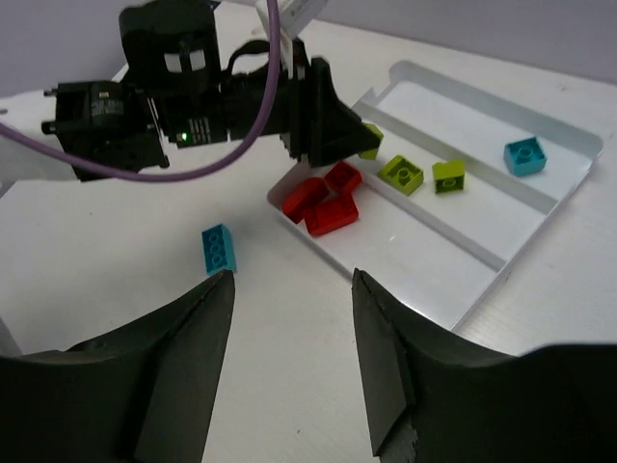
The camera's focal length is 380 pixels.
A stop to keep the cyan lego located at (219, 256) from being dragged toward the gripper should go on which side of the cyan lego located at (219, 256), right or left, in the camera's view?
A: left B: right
B

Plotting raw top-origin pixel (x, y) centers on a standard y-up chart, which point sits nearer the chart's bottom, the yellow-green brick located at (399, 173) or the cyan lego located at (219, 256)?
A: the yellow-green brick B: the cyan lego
A

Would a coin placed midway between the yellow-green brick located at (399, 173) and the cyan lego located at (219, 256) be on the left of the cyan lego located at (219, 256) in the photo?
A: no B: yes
A

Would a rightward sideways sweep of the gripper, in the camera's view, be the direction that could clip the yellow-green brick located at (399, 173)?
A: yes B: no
A

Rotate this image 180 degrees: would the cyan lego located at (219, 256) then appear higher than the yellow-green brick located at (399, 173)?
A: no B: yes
B

